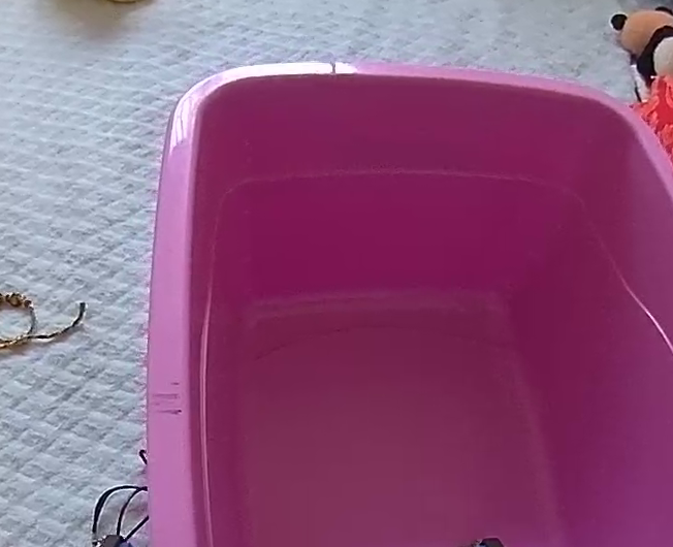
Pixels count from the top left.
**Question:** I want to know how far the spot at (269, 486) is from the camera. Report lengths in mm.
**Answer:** Roughly 363 mm.

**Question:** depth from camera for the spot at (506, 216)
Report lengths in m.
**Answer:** Roughly 0.384 m.

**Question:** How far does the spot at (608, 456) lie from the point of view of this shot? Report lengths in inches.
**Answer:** Roughly 13.1 in.

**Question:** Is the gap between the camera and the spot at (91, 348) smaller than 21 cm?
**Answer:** No.

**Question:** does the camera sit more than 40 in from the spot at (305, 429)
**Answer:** No.

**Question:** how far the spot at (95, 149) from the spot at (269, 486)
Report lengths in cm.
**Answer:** Roughly 30.9 cm.

